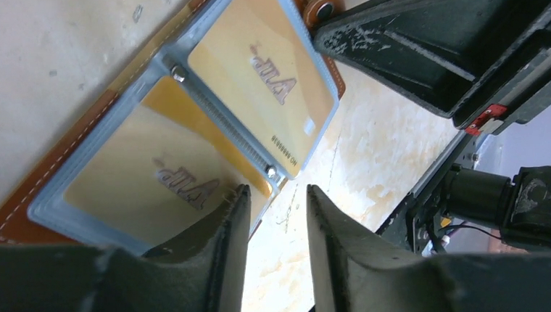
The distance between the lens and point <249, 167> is 15.5 centimetres.
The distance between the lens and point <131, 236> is 12.4 centimetres.
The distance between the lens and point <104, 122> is 11.1 centimetres.
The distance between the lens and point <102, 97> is 10.9 centimetres.
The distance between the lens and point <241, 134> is 14.3 centimetres.
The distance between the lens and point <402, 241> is 33.5 centimetres.
